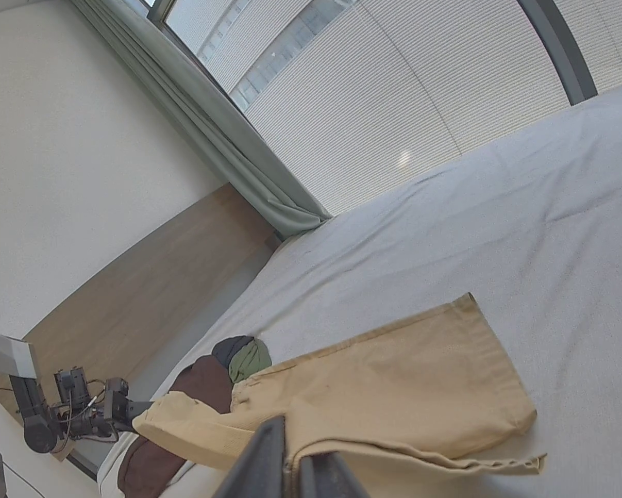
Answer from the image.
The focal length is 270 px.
Question: Is the point at 62,120 in excess of 170cm from the lens?
Answer: no

Question: Is the point at 450,429 or the point at 289,321 the nearer one?
Answer: Of the point at 289,321 and the point at 450,429, the one nearer the lens is the point at 450,429.

Question: I want to know how far the point at 60,421 is from the camera. In centimeters, please.
Answer: The point at 60,421 is at a depth of 30.5cm.

